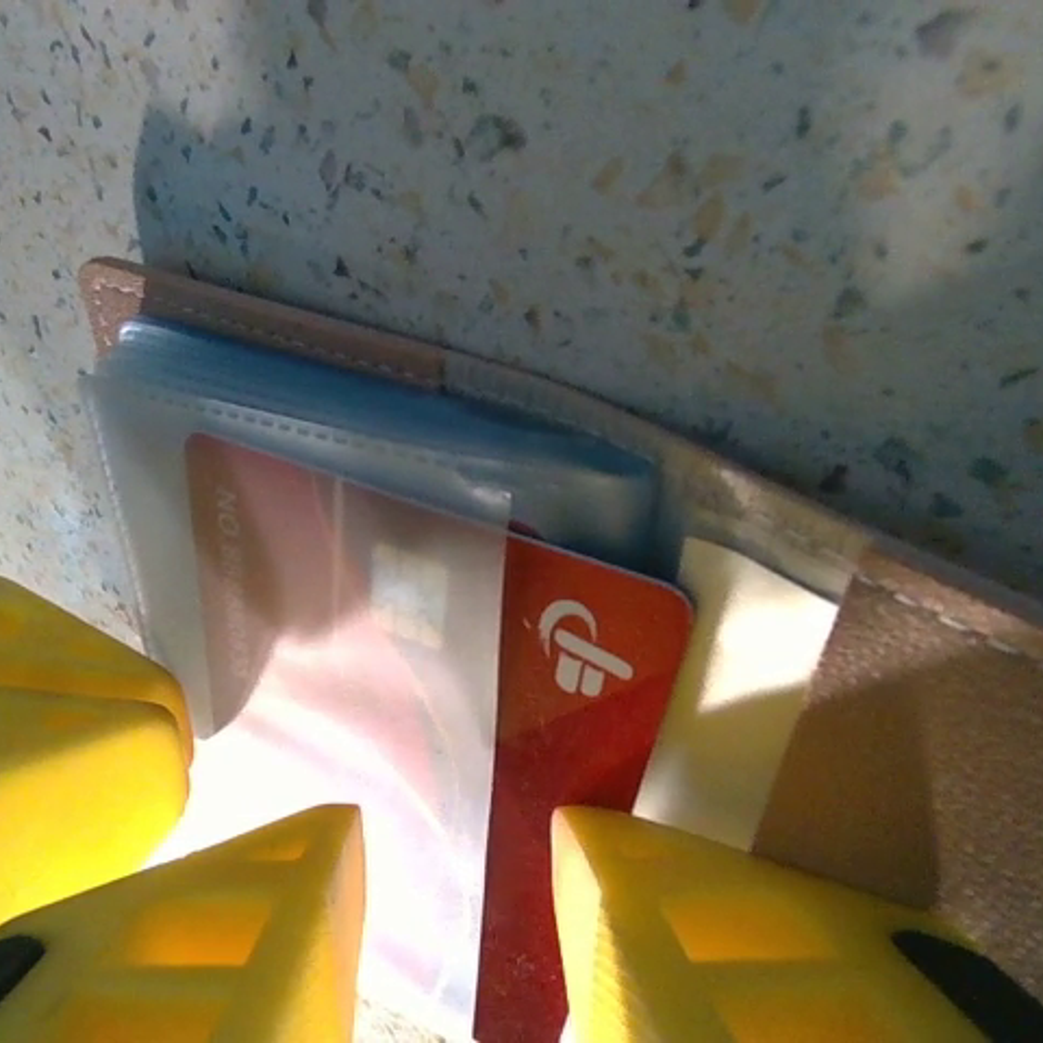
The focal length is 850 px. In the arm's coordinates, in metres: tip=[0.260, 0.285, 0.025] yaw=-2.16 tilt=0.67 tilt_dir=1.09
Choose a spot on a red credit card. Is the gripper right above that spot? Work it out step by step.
Red credit card: pixel (587, 696)
Going straight down, the gripper lands at: (487, 818)
Offset right in the picture ≈ 0.010 m
Offset up in the picture ≈ 0.022 m
Picture right, in the arm's axes = (cos(yaw), sin(yaw)) = (cos(-2.16), sin(-2.16)) = (-0.556, -0.831)
Picture up, in the arm's axes = (-sin(yaw), cos(yaw)) = (0.831, -0.556)
Move = offset right · picture right + offset up · picture up = 0.010 · (-0.556, -0.831) + 0.022 · (0.831, -0.556) = (0.013, -0.021) m
Goal = tip + move = (0.260, 0.285) + (0.013, -0.021) = (0.273, 0.264) m
Length of the move = √(0.013² + (-0.021)²) = 0.025 m
Lined up (within 0.02 m)? 0.025 ≥ 0.02, so no
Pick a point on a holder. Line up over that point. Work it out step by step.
Holder: pixel (881, 742)
Going straight down, the gripper lands at: (487, 818)
Offset right in the picture ≈ 0.034 m
Offset up in the picture ≈ 0.028 m
Picture right, in the arm's axes = (cos(yaw), sin(yaw)) = (cos(-2.16), sin(-2.16)) = (-0.556, -0.831)
Picture up, in the arm's axes = (-sin(yaw), cos(yaw)) = (0.831, -0.556)
Move = offset right · picture right + offset up · picture up = 0.034 · (-0.556, -0.831) + 0.028 · (0.831, -0.556) = (0.004, -0.044) m
Goal = tip + move = (0.260, 0.285) + (0.004, -0.044) = (0.264, 0.241) m
Length of the move = √(0.004² + (-0.044)²) = 0.044 m
Lined up before moving (within 0.02 m)? 0.044 ≥ 0.02, so no
